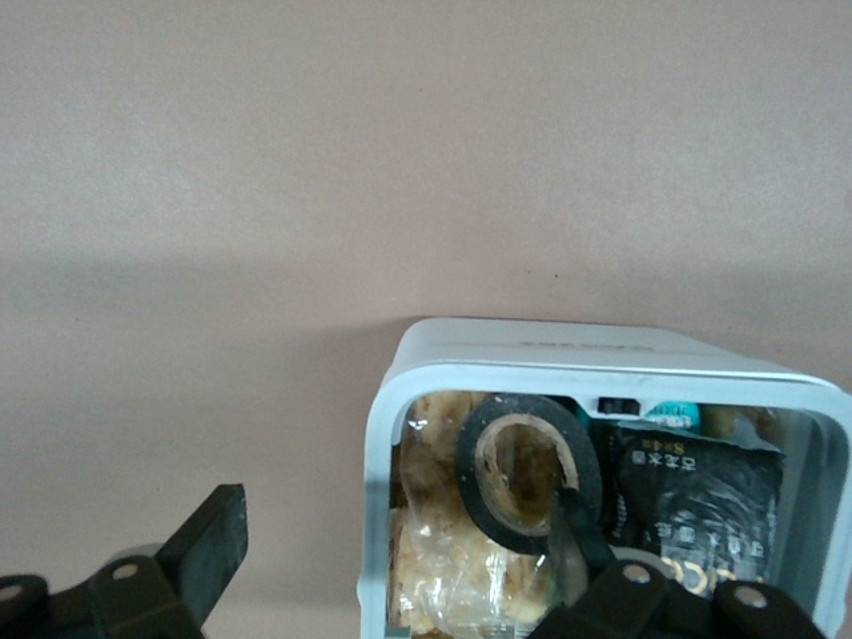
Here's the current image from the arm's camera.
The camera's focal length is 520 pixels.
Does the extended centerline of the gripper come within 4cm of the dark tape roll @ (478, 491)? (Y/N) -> Y
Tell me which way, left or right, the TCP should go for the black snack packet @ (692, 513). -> right
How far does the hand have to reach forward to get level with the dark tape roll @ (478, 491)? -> around 1.0cm
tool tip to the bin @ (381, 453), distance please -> around 2.8cm
